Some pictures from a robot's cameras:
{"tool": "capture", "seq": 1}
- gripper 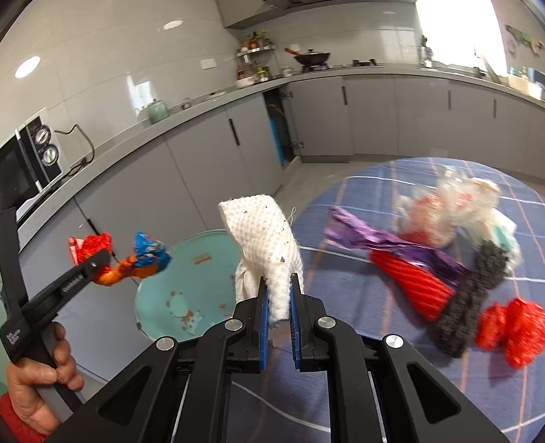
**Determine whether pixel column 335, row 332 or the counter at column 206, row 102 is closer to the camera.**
Pixel column 335, row 332

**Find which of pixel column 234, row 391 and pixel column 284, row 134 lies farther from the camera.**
Pixel column 284, row 134

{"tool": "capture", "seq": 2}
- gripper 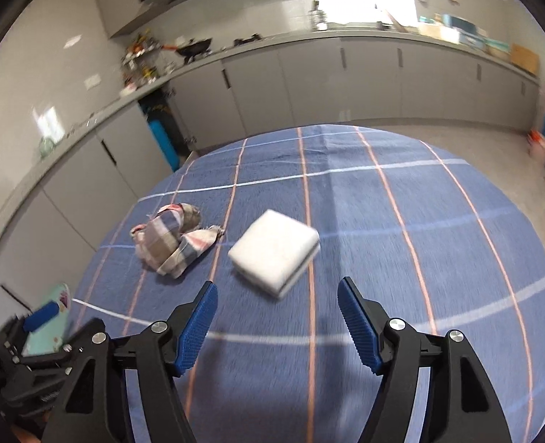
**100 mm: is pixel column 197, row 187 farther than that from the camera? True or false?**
True

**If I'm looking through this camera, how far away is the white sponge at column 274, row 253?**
168 mm

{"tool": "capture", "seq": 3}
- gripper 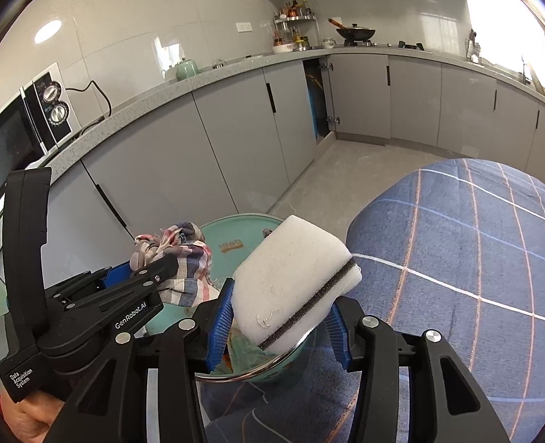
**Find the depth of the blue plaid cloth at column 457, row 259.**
165 mm

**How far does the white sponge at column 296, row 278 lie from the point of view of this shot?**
93 mm

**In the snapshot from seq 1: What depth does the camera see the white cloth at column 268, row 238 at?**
129 mm

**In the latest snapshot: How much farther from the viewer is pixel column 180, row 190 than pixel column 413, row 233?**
477 mm

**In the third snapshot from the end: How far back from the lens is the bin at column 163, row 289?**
368 mm

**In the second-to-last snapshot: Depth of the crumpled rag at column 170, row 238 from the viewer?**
188 mm

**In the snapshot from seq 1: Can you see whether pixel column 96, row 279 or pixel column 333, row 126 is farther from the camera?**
Pixel column 333, row 126

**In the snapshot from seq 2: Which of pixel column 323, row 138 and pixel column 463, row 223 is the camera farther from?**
Pixel column 323, row 138

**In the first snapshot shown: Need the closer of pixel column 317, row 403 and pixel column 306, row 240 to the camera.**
Pixel column 317, row 403

